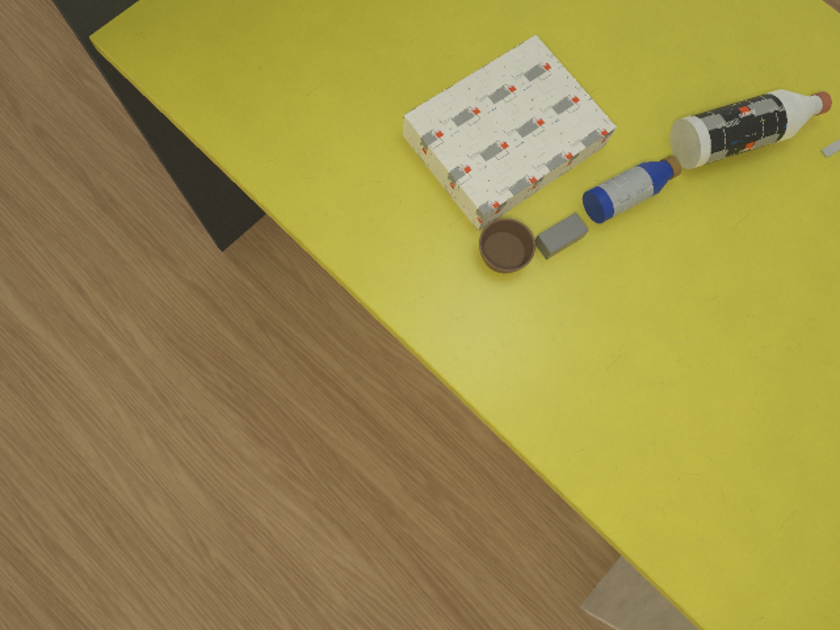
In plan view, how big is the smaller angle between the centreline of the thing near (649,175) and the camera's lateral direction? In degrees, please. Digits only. 29
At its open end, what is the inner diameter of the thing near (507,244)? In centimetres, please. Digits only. 6.7
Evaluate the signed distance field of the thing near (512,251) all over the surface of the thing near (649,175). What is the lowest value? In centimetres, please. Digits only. 9.3
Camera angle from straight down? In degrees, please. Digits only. 16
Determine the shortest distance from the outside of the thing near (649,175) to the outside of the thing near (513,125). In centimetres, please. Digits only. 4.3
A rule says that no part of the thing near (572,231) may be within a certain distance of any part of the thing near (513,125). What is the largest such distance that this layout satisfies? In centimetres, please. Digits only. 5.5
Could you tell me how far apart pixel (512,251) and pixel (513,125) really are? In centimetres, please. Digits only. 16.5
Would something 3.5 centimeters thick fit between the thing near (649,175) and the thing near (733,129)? No
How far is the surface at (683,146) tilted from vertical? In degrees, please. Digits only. 0
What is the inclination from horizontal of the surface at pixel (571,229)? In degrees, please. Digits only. 1
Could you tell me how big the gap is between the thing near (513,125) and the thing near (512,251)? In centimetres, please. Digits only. 0.6
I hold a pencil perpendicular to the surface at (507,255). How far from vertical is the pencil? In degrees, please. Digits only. 0
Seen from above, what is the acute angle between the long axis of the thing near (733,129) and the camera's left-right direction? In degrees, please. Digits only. 19
